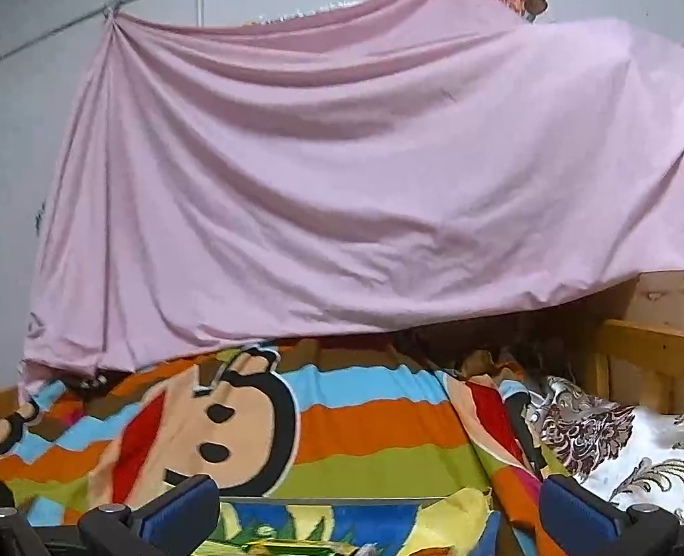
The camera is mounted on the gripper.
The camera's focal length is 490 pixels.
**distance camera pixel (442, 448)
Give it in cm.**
I'd estimate 56.0 centimeters.

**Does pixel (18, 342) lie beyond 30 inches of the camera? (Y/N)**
Y

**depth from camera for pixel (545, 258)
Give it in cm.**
69.1 centimeters or so.

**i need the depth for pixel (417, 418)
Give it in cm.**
Around 61.5 centimeters.

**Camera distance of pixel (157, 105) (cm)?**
It's roughly 107.0 centimeters from the lens.

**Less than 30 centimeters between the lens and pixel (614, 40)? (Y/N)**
N

